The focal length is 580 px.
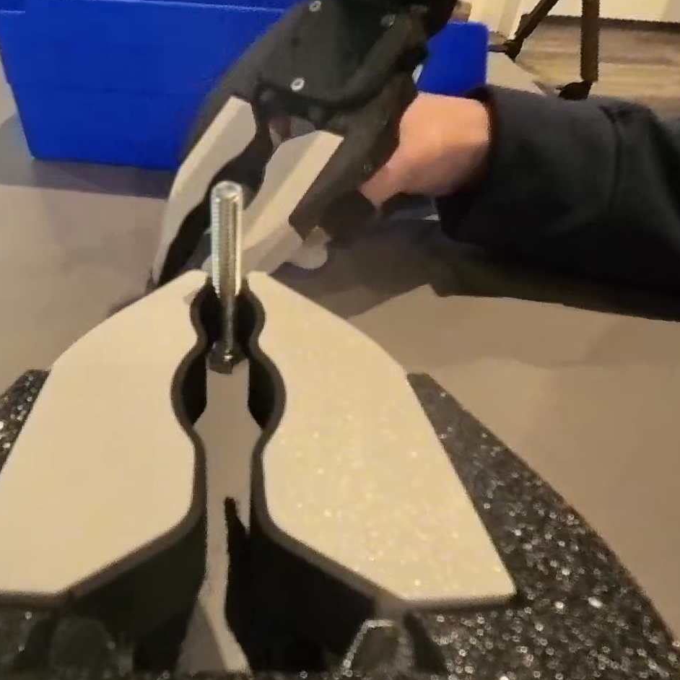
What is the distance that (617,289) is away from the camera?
0.338m

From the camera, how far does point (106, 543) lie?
0.065 m

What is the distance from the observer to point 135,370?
91 millimetres

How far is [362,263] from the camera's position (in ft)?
1.046

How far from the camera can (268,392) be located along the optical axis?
0.098 metres

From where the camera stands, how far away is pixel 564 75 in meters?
3.088

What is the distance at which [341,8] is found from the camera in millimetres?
248

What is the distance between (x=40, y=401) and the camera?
8.2 cm

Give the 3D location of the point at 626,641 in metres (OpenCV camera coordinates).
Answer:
(0.028, 0.031, 0.068)

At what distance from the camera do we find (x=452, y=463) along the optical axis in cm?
8.5
